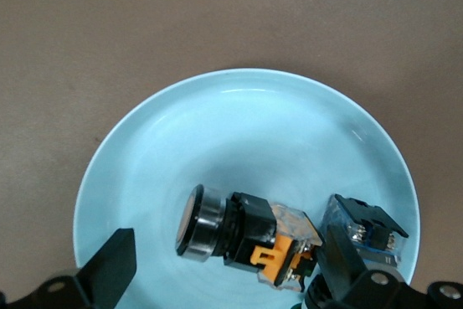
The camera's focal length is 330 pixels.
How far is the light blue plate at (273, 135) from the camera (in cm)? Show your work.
Actual span ≈ 17.4 cm
Edge pixels: (80, 188), (414, 188)
Span in the image = 414 − 80 = 334 px
Distance = focal length × actual span / span in the image = 330 × 17.4 / 334 = 17.2 cm
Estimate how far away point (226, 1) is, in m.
0.18
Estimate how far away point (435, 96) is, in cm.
18.5
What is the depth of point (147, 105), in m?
0.16
